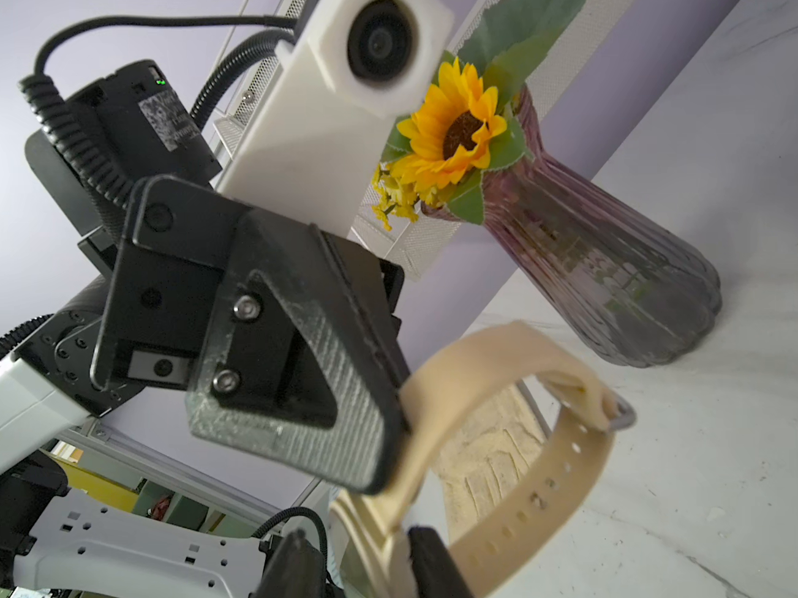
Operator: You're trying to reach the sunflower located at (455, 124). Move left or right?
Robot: right
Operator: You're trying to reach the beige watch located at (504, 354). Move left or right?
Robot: right
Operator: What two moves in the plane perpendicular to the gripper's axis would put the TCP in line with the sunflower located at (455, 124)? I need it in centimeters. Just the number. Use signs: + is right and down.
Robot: [5.9, -7.3]
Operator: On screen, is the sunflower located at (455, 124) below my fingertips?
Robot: no
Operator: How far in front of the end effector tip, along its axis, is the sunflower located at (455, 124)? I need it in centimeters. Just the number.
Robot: 21.6
